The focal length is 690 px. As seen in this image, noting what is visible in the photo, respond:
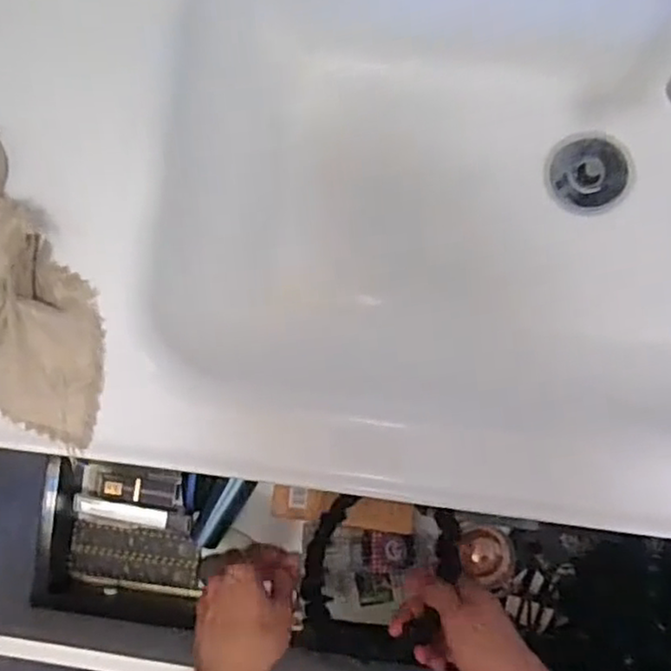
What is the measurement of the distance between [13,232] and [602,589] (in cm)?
57.8

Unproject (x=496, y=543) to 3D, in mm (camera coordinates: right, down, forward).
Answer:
(149, 202, 662)

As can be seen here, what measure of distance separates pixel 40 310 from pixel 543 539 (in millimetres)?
491

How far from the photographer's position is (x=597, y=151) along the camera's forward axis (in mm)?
618

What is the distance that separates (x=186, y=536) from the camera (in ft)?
2.247

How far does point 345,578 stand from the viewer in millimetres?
670

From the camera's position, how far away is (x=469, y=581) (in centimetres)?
51.4

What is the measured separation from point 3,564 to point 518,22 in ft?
2.689

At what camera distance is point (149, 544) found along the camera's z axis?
2.228ft

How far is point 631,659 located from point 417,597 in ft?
0.769

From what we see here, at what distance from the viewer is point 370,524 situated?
66.2 centimetres

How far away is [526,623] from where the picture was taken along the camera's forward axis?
0.645m

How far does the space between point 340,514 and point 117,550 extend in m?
0.247

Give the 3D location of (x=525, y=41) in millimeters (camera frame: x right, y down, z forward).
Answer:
(145, -227, 592)

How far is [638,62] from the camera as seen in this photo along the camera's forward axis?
58.2 centimetres

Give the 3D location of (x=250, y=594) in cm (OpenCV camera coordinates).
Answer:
(-6.3, 19.0, 48.2)

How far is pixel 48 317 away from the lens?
452 millimetres
